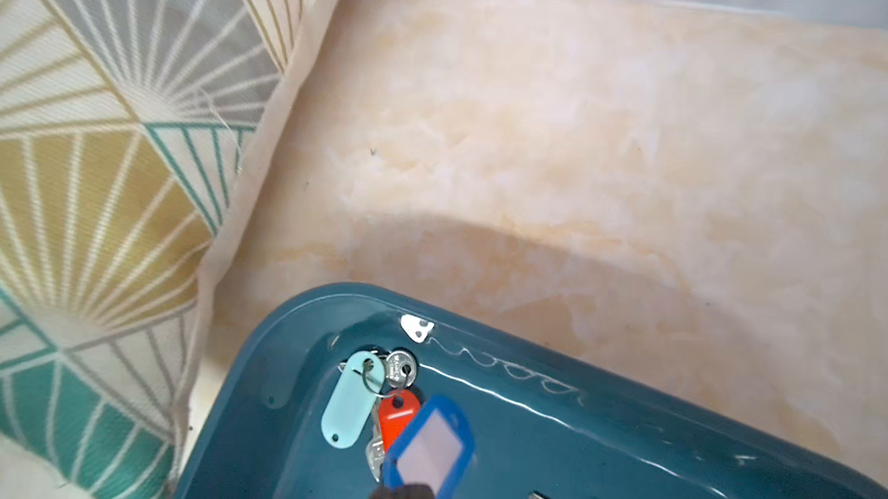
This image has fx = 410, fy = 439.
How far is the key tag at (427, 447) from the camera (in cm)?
19.7
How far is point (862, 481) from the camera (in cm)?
12.2
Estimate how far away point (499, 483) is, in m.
0.195
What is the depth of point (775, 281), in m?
0.195
